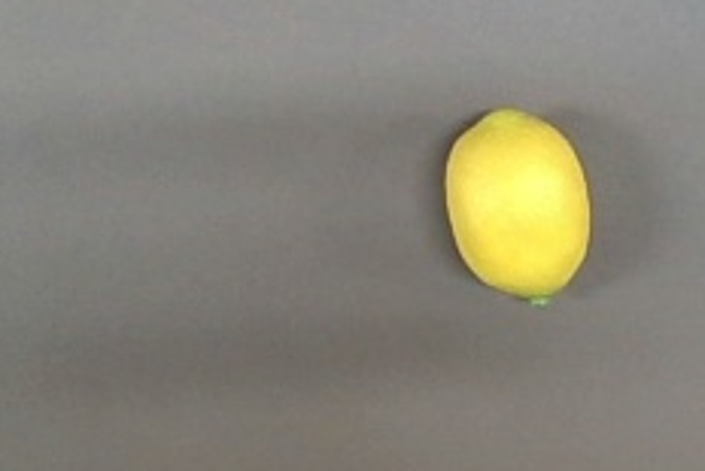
Q1. Can you estimate how wide the lemon actually is? A rough figure will do.
A1. approximately 6 centimetres

Q2. At what distance from the camera does the lemon appear? A rough figure will do.
A2. approximately 51 centimetres

